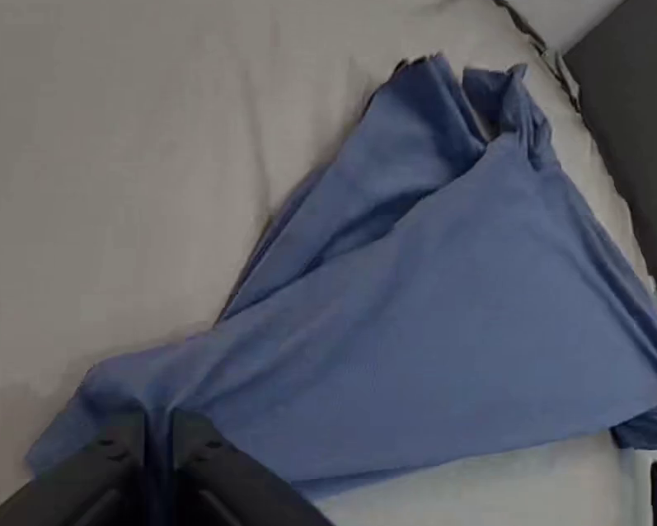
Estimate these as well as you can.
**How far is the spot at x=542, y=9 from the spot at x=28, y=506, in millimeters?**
1704 millimeters

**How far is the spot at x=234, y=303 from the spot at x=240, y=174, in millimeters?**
61 millimeters

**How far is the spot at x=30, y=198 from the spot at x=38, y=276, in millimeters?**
27 millimeters

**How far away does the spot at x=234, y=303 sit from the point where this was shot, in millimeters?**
164 millimeters

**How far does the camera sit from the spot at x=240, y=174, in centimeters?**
19.5 centimeters

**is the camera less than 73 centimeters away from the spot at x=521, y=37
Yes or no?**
no

